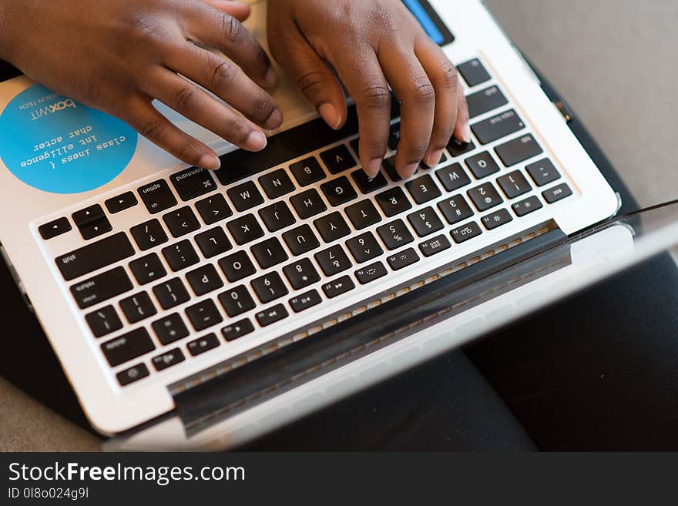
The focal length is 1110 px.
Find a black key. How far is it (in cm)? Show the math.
Position in the image: (95, 256)
Edges: (59, 269), (130, 242)
Size in pixels = sqrt((130 - 59)**2 + (269 - 242)**2) = 76 px
Physical size ~ 4.2 cm
Depth = focal length * physical size / size in pixels = 1110 * 4.2 / 76 = 61.3 cm
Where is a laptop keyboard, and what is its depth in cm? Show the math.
Position in the image: (288, 232)
Edges: (72, 298), (542, 152)
Size in pixels = sqrt((542 - 72)**2 + (298 - 152)**2) = 492 px
Physical size ~ 27.9 cm
Depth = focal length * physical size / size in pixels = 1110 * 27.9 / 492 = 62.9 cm
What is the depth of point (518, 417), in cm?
67.8
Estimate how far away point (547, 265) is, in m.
0.629
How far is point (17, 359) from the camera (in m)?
0.683
